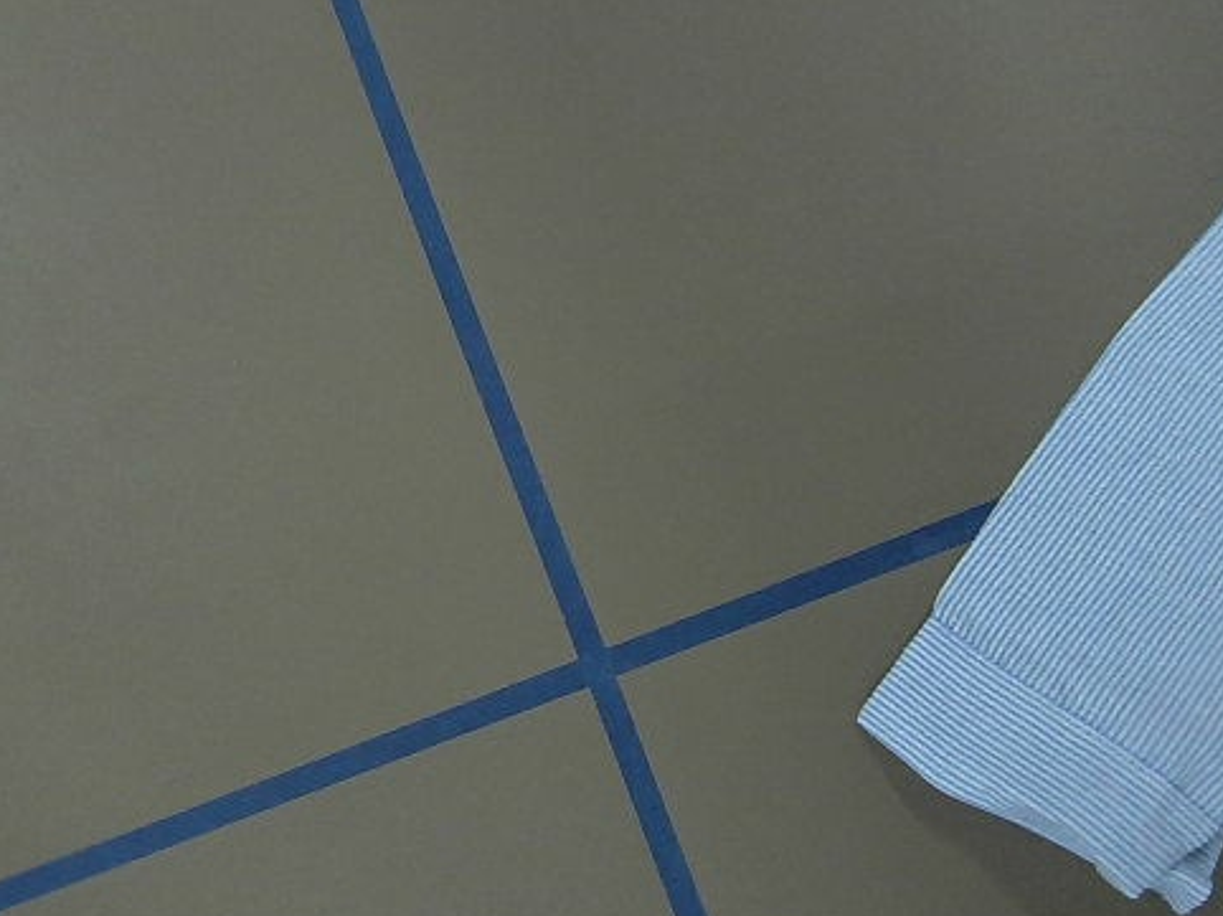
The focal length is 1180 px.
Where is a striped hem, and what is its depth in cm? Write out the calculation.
Pixel: (1000, 749)
Edge pixels: (1020, 823), (1088, 725)
Size in the image = sqrt((1088 - 1020)**2 + (823 - 725)**2) = 119 px
True size ~ 3.8 cm
Depth = focal length * true size / size in the image = 1180 * 3.8 / 119 = 37.7 cm
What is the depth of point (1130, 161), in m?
0.409
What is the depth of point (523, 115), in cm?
43.9
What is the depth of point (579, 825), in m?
0.402
